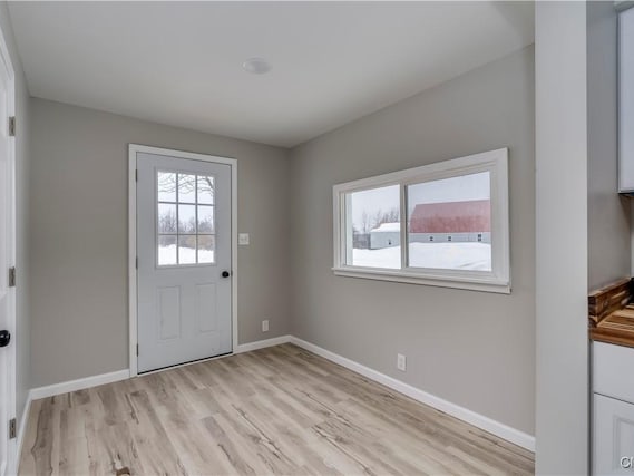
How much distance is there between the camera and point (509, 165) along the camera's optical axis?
213cm

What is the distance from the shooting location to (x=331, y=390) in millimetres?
2822

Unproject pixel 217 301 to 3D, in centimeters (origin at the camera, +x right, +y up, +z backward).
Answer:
(-105, -67, -361)

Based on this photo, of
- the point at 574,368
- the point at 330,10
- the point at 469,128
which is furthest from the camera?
the point at 469,128

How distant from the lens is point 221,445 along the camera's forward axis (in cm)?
208

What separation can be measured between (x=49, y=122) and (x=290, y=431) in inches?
118

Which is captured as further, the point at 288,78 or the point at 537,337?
the point at 288,78

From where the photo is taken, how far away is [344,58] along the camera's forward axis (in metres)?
2.16

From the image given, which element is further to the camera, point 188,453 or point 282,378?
point 282,378

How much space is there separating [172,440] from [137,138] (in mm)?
2526

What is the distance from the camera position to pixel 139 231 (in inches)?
123

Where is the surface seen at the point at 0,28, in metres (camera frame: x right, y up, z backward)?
(-1.37, 0.90, -1.45)

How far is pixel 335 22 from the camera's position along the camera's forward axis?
1821 mm

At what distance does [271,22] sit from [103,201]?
2151mm

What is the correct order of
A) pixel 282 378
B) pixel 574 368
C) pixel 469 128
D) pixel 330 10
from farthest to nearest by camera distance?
pixel 282 378 → pixel 469 128 → pixel 330 10 → pixel 574 368

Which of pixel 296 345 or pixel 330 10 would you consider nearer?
pixel 330 10

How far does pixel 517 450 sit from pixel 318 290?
85.3 inches

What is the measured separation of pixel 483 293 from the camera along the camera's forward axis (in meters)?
2.27

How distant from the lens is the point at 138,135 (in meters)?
3.15

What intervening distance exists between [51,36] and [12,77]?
0.34m

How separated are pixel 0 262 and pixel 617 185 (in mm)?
2773

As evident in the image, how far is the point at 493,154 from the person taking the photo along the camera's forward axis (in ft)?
7.18

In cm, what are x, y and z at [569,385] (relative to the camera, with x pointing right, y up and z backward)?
(92, -53, -127)
